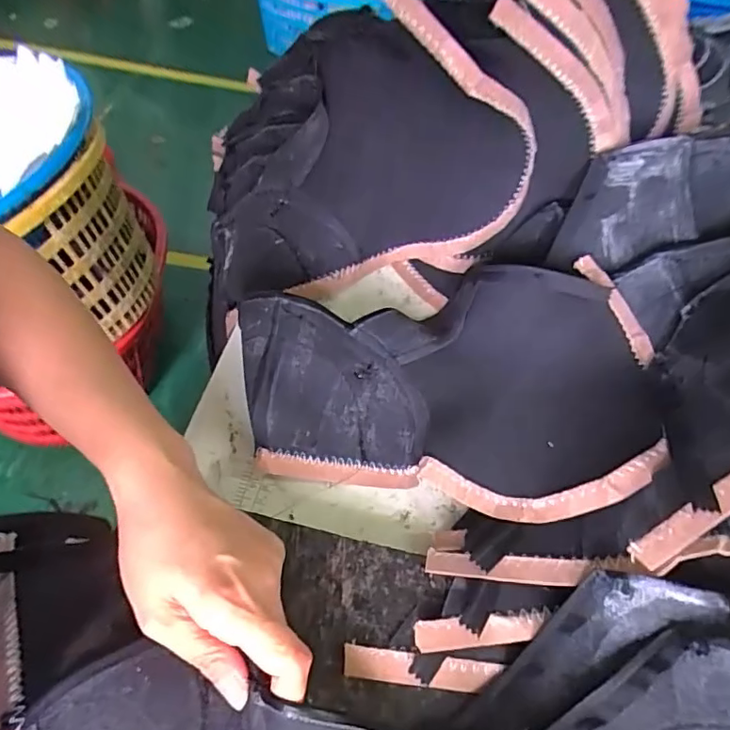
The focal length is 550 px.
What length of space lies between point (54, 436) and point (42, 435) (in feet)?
0.137

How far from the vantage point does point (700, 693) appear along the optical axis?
0.266 m

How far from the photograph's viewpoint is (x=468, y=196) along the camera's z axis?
0.539 meters

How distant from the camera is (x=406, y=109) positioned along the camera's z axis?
46.6cm

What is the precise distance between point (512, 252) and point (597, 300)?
0.355 feet

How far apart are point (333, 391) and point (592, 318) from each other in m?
0.208

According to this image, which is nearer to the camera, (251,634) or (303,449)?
(251,634)

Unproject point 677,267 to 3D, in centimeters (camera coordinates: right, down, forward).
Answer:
(23.8, -7.4, 41.5)

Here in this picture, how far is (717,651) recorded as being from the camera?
27.0cm

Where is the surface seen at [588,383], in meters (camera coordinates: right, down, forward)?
(0.165, 0.014, 0.404)

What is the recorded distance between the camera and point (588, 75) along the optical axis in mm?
396

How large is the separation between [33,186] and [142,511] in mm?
780

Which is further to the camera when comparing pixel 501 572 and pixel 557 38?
pixel 557 38

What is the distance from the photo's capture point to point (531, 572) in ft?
1.062

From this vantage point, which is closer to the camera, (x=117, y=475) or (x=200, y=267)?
(x=117, y=475)

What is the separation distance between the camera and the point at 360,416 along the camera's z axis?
1.337 feet

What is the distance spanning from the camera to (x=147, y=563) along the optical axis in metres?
0.273

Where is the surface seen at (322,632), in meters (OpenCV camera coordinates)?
(-0.025, 0.157, 0.317)

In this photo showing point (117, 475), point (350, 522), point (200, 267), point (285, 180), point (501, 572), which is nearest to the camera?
point (117, 475)

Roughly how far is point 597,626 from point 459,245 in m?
0.331

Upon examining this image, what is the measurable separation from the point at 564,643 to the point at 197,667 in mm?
197

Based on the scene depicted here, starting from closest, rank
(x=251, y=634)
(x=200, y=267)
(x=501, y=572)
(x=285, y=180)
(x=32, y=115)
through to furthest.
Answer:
1. (x=251, y=634)
2. (x=501, y=572)
3. (x=285, y=180)
4. (x=32, y=115)
5. (x=200, y=267)

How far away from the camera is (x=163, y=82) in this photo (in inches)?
94.84
